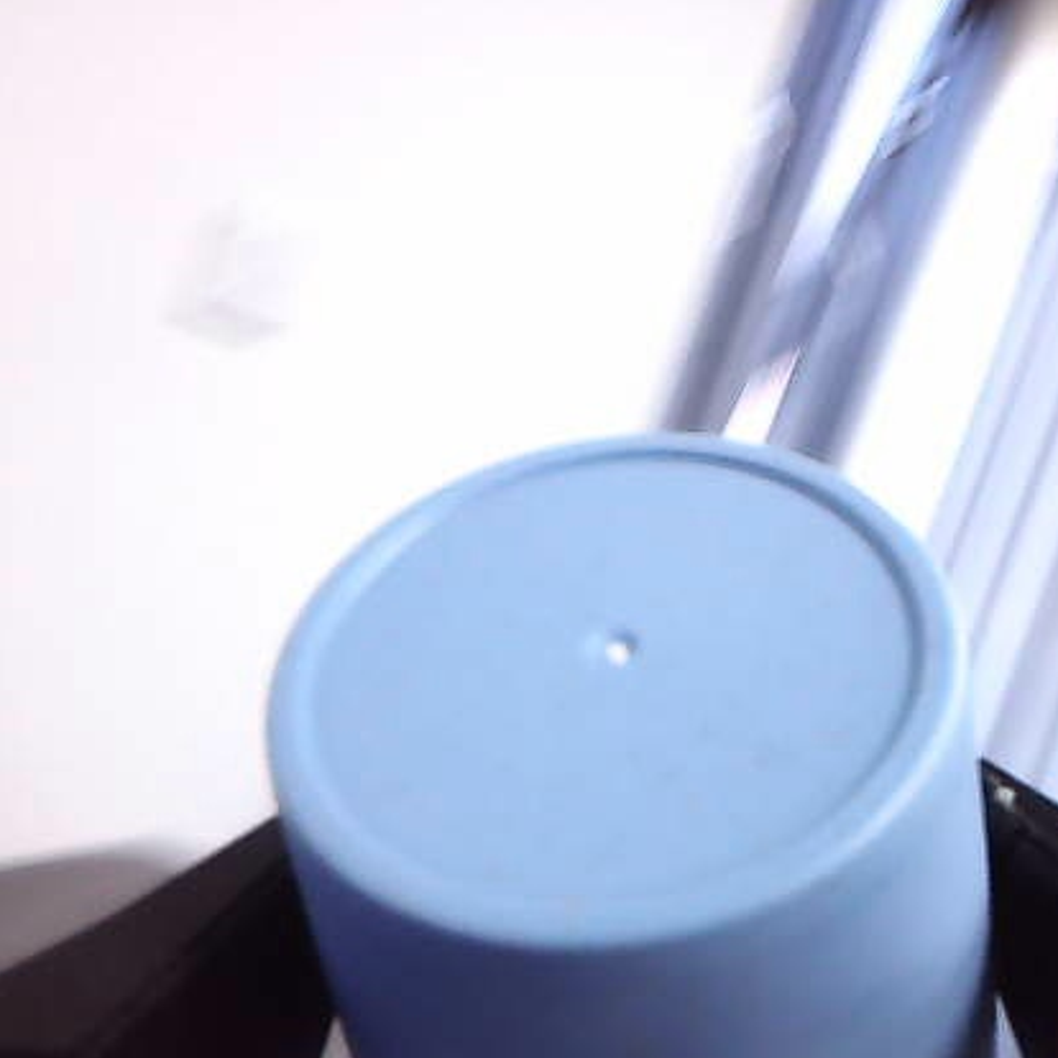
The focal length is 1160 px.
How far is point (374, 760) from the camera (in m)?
0.087
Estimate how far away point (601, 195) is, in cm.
109.8
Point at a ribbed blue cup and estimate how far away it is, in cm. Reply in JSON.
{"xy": [622, 801], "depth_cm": 8.3}
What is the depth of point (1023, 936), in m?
0.113
